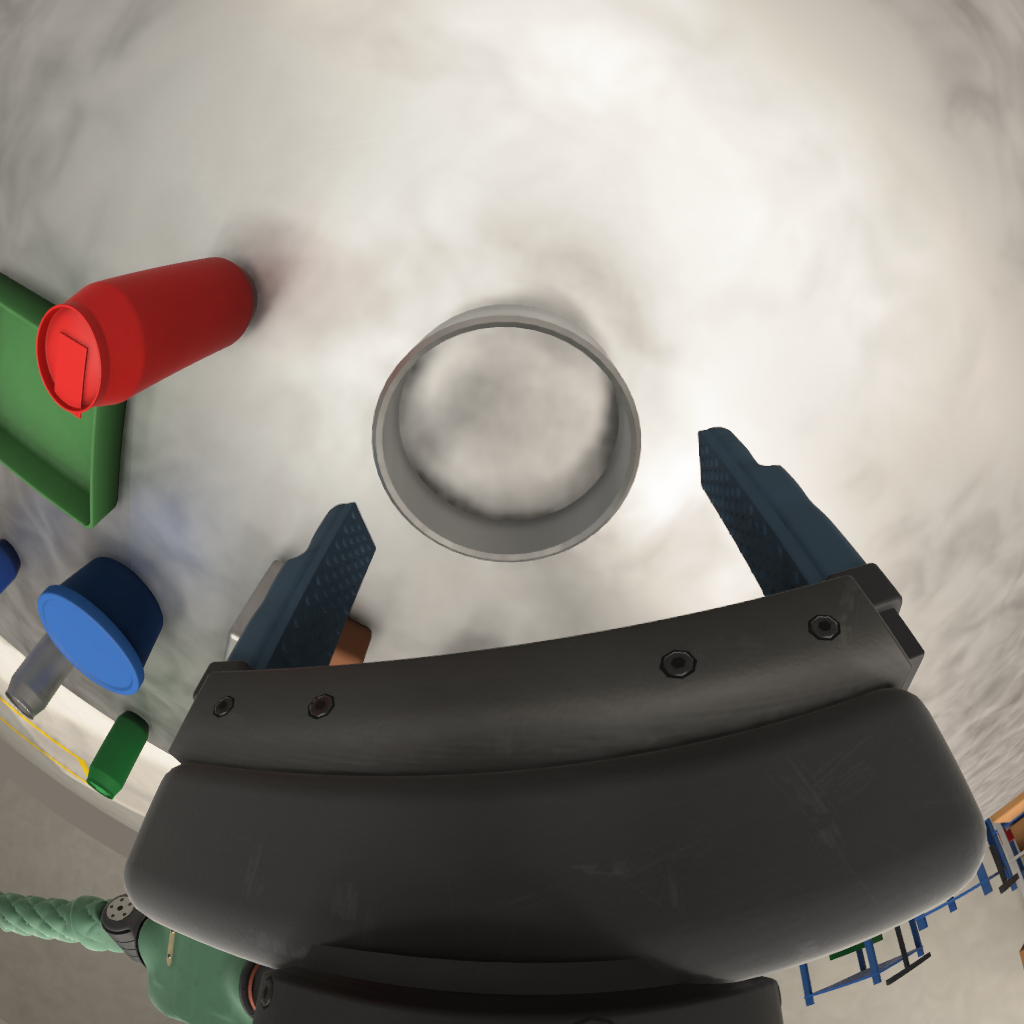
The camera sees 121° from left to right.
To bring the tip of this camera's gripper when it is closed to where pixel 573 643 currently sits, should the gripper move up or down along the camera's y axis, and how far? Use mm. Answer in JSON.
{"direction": "down", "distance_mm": 24}

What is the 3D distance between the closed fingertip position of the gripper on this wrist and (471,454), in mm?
60

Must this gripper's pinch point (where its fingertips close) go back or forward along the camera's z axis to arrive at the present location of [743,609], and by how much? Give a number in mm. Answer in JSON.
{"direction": "back", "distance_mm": 92}

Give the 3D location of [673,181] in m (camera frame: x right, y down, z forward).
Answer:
(0.060, -0.124, 0.146)

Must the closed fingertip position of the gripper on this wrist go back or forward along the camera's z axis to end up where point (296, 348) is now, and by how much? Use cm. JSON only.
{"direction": "forward", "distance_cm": 3.3}

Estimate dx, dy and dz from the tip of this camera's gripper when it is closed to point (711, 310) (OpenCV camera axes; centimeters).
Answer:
(7.5, -7.4, 1.9)

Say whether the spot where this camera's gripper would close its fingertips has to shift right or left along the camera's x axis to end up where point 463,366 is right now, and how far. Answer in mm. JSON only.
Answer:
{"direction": "left", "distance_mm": 24}

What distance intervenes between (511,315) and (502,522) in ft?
0.324

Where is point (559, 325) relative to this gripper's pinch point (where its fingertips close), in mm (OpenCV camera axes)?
(11, -55, 0)

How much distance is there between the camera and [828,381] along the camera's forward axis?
0.183 meters

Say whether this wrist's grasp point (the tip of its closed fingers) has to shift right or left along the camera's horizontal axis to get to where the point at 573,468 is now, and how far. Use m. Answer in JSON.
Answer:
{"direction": "right", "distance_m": 0.022}

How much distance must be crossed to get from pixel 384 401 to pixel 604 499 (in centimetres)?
9.4

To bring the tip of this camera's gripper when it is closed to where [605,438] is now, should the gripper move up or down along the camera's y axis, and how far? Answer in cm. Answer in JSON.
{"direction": "up", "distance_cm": 2.5}

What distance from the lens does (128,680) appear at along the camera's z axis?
0.791 feet

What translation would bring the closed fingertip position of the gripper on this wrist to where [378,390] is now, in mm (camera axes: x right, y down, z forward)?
(-61, -45, 43)

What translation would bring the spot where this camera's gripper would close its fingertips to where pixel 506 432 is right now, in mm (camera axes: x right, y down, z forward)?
(-7, -27, 47)

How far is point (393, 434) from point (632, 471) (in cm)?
9.5

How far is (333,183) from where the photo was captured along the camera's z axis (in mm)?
149

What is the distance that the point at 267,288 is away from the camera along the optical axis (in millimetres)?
171

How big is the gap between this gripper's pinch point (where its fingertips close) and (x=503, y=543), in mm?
58
